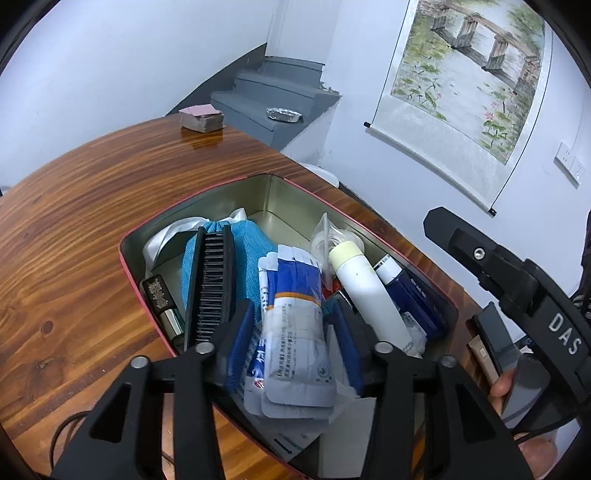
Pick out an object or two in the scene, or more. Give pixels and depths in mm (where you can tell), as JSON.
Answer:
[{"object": "white tube", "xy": [366, 292], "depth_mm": 135}, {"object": "wooden desk", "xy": [74, 222]}, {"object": "red tin", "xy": [127, 236], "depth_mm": 143}, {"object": "dark blue bottle", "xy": [410, 292], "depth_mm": 167}, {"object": "black comb", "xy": [211, 284], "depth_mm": 126}, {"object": "blue pouch", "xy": [251, 251], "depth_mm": 154}]

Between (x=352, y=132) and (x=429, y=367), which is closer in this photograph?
(x=429, y=367)

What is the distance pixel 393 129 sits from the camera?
37.12 inches

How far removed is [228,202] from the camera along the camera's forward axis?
0.222 m

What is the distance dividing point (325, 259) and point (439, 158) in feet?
3.349

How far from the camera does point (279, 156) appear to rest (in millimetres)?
401

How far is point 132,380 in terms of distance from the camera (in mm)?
51

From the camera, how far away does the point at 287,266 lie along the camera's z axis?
0.409 ft

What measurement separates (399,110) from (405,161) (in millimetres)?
264

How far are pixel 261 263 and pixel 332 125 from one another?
1.372 m

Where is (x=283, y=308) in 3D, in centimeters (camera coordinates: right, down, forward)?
(-0.4, 2.9, 10.3)

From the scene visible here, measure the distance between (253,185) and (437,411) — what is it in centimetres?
23.7

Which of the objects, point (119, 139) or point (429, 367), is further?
point (119, 139)

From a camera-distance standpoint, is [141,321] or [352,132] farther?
[352,132]

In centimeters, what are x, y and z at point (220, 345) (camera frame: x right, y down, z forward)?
(-2.7, 3.7, 7.7)

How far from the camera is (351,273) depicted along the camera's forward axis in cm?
14.3

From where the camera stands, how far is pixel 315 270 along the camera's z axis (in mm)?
129

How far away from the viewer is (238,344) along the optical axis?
0.260ft
